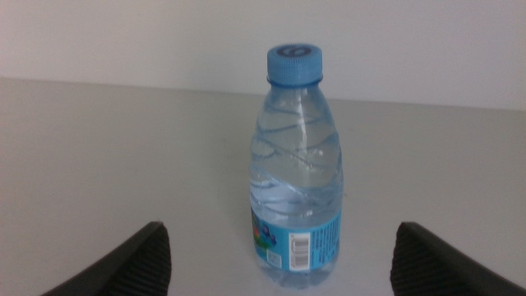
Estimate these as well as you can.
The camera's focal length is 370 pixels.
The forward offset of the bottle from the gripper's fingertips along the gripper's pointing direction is eleven centimetres.
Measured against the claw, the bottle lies right.
